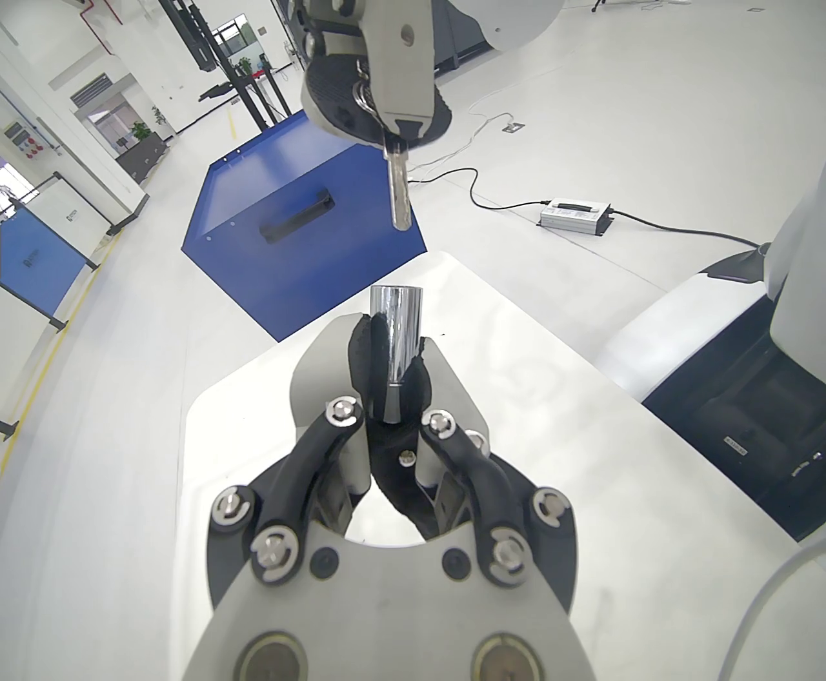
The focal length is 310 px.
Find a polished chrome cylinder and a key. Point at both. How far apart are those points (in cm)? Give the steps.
Polished chrome cylinder: pixel (394, 305), depth ≈ 11.0 cm
Key: pixel (394, 145), depth ≈ 11.4 cm
Difference across the image ≈ 6.1 cm
Depth difference = 11.4 − 11.0 = 0.4 cm
Straight-line distance = √(difference across the image² + depth difference²) = √(6.1² + 0.4²) = 6.1 cm
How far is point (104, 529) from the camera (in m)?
1.27
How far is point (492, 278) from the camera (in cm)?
136.0
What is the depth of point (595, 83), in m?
2.11
